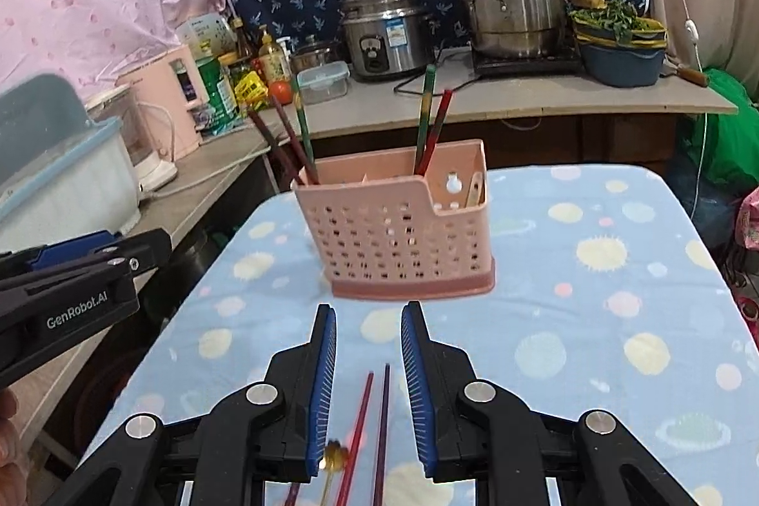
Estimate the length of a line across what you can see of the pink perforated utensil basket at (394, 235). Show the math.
Physical size: about 17.8 cm
Opposite edges: (313, 236), (488, 215)
Size in the image = sqrt((488 - 313)^2 + (236 - 215)^2) = 176 px
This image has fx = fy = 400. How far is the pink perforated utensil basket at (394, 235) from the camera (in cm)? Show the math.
Depth = focal length * physical size / size in the image = 400 * 17.8 / 176 = 40.5 cm
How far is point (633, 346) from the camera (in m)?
0.289
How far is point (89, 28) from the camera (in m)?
0.711
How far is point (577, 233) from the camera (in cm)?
43.8
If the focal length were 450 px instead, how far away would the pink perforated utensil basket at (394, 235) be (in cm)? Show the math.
Depth = focal length * physical size / size in the image = 450 * 17.8 / 176 = 45.5 cm
